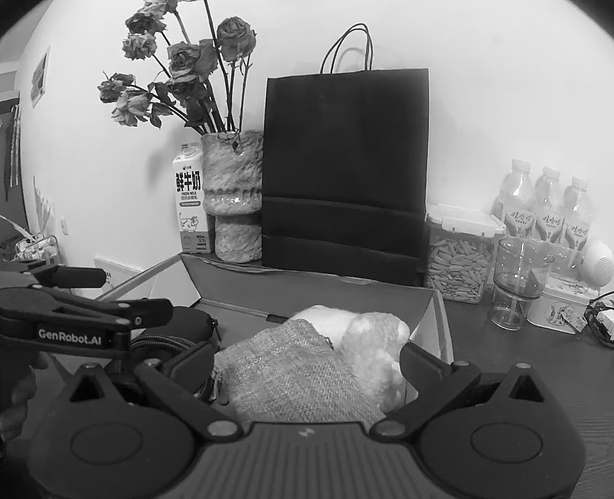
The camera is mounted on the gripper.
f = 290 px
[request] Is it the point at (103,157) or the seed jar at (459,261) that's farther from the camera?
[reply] point at (103,157)
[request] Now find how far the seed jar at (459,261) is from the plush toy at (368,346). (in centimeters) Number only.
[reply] 23
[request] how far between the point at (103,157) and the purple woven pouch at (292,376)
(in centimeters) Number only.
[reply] 104
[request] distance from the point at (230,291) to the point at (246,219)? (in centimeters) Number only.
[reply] 18
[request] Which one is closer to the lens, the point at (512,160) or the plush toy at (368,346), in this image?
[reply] plush toy at (368,346)
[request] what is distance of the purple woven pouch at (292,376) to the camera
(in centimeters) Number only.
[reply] 20
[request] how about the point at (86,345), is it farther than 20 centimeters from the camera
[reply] No
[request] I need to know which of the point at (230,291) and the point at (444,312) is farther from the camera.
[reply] point at (230,291)
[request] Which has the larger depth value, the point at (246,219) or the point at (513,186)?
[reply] point at (246,219)
